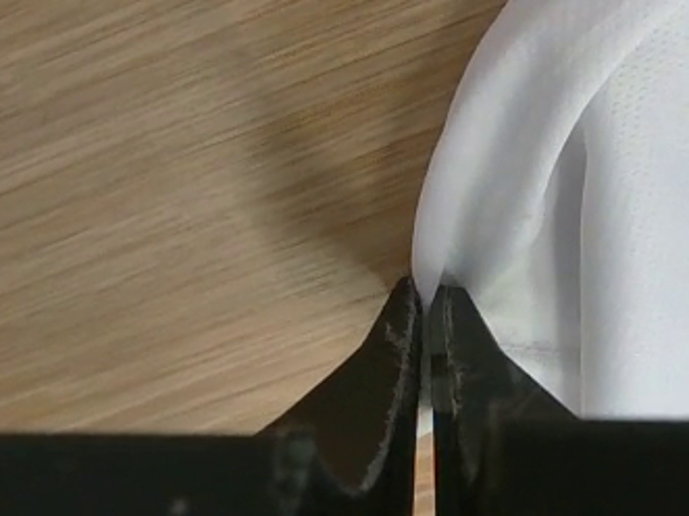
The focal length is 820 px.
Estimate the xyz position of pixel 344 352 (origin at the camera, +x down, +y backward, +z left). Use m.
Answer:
(0.018, -0.161, 0.000)

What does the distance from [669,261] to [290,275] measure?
0.069 meters

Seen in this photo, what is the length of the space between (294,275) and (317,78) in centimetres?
3.8

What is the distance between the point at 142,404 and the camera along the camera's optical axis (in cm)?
16.9

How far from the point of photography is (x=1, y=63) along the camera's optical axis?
0.428 ft

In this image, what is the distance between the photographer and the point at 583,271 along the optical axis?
14.6 cm

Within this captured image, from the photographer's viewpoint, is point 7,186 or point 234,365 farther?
point 234,365

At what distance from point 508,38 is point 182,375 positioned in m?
0.090

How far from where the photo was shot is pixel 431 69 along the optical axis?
129mm

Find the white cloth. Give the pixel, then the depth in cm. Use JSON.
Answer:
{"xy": [500, 223], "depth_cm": 13.8}

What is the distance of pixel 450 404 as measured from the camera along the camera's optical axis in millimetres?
90

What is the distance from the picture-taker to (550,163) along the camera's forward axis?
0.131 metres

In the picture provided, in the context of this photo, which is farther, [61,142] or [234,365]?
[234,365]

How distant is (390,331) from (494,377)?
0.073 feet

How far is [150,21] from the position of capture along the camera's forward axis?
126 mm

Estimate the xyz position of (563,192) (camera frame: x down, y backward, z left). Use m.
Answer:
(-0.011, -0.137, -0.038)

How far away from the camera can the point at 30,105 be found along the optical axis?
0.134 metres
